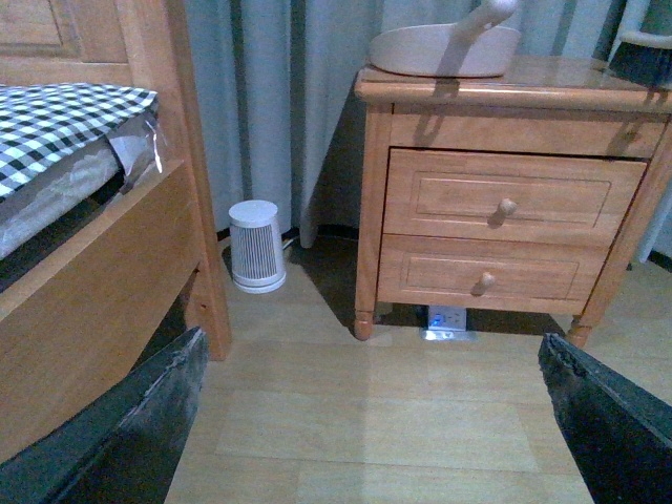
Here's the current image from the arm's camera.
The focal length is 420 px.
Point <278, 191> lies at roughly 105.2 cm from the camera.
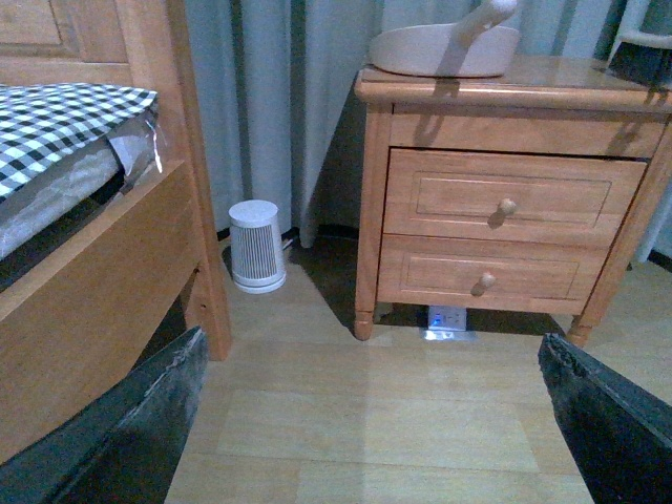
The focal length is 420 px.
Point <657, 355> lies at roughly 84.7 cm from the camera.
